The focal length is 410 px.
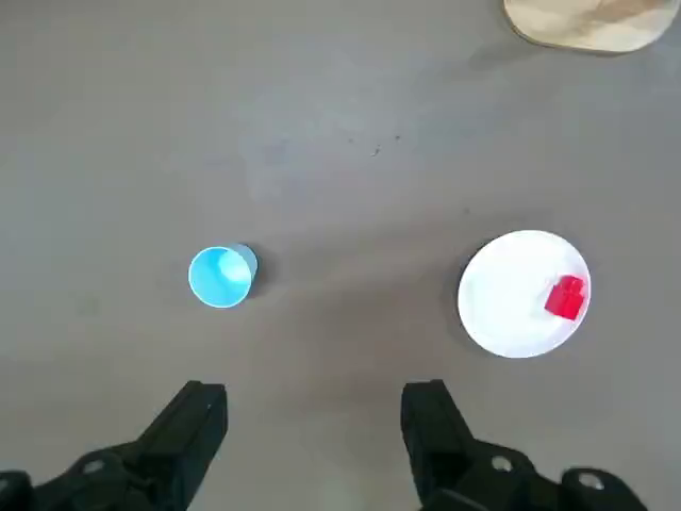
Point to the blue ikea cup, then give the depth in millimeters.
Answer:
(220,275), 566 millimeters

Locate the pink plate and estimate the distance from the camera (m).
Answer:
(511, 308), 0.578 m

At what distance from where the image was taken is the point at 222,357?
0.608m

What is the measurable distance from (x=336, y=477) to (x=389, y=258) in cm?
36.1

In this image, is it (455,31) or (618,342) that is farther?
(618,342)

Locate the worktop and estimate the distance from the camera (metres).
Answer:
[351, 128], 0.540 metres

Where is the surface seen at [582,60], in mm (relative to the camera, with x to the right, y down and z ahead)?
(304, -254, 519)

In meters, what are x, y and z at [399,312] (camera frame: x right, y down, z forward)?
(0.080, 0.075, 0.590)

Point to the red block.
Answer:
[565,297]

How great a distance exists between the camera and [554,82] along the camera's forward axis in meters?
0.525

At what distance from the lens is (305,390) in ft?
2.024

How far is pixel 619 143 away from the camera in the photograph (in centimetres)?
53.9

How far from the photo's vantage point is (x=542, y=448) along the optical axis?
63.3 cm

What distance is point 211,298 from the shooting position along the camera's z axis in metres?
0.530

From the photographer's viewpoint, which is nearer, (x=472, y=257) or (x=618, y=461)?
(x=472, y=257)

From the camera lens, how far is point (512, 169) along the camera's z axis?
54.8 centimetres

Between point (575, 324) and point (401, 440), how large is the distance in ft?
1.008

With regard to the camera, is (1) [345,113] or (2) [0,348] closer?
(1) [345,113]

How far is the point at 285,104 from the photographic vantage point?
534 millimetres

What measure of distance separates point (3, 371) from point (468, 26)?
820 mm

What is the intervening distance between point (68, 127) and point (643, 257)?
2.637ft

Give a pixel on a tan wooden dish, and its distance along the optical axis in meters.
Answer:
(585,21), 0.505 meters
